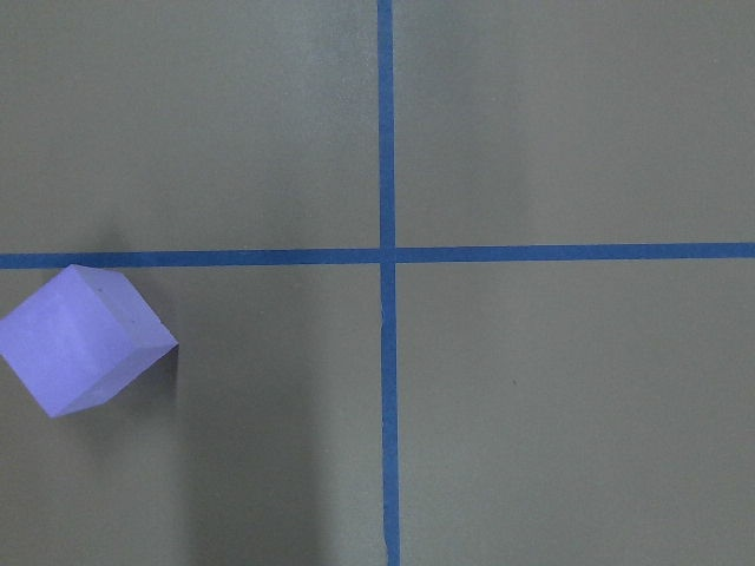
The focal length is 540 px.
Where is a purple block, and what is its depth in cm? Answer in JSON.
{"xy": [85, 339], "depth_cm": 29.3}
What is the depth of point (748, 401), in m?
0.355
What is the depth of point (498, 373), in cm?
35.5
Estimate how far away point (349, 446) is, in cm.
35.3
